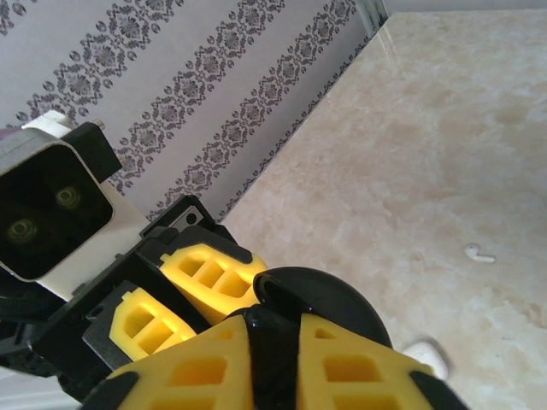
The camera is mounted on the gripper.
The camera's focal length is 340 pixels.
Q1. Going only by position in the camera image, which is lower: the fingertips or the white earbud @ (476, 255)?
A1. the fingertips

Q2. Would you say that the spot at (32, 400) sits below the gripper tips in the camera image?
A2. yes

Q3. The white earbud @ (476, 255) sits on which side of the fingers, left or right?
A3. right

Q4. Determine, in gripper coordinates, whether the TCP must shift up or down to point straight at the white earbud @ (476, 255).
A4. down

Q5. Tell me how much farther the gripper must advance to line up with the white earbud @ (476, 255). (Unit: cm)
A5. 26.5

